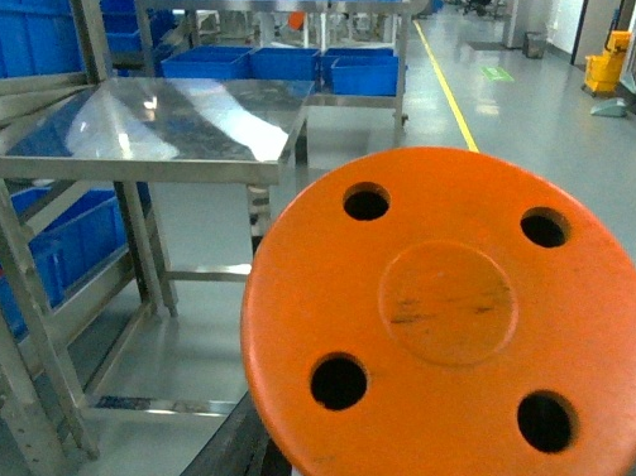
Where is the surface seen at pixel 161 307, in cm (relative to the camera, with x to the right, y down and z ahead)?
(-54.0, 24.3, 178.0)

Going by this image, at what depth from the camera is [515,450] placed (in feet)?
0.222

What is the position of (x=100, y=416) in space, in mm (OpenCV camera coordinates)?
(-494, 408, 1168)

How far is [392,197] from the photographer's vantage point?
7.7cm

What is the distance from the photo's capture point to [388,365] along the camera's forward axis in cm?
7.5

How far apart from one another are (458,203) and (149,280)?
1.698 m

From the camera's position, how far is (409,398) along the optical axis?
0.239 feet

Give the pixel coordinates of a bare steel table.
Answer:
(134, 128)

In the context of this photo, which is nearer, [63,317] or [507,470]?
[507,470]

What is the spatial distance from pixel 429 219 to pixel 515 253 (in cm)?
1.4

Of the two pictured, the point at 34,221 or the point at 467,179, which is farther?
the point at 34,221

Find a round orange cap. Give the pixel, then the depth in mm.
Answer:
[452, 332], 75 mm

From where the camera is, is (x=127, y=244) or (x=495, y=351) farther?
(x=127, y=244)

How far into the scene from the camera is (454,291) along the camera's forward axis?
3.02 inches

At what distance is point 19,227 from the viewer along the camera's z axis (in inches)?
37.89

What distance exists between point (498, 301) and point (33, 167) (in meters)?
0.940

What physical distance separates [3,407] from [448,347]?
1.235 meters

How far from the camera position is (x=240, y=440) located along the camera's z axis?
7.6 cm

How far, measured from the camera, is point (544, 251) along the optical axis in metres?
0.075
